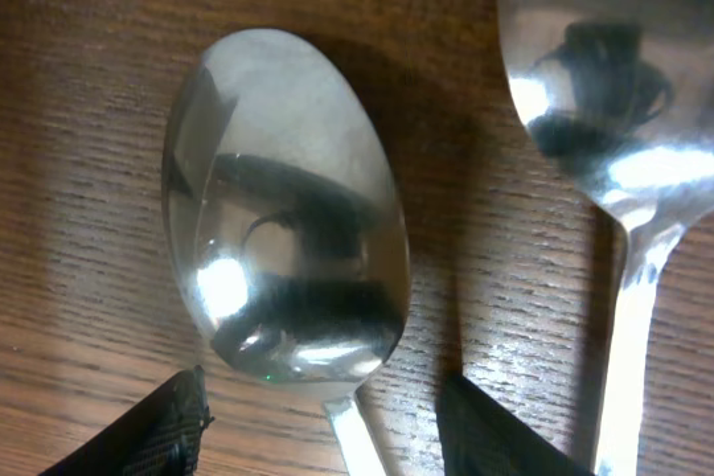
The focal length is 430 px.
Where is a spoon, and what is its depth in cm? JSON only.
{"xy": [283, 212], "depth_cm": 7.3}
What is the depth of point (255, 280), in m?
0.076
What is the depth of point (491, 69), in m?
0.070
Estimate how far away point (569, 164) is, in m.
0.067
